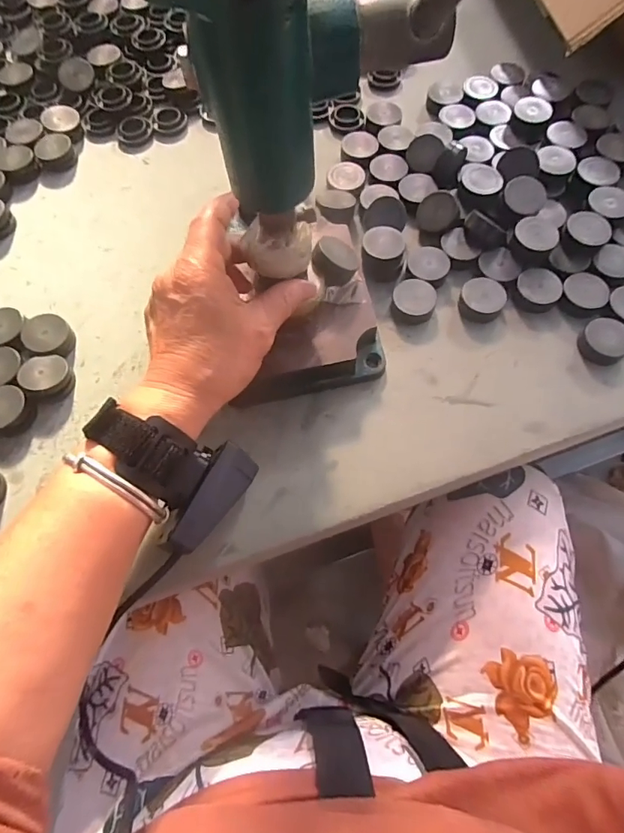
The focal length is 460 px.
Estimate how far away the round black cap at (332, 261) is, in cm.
31.9
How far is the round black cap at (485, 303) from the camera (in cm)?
35.1
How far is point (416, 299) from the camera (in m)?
0.343
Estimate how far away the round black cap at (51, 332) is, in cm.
34.3
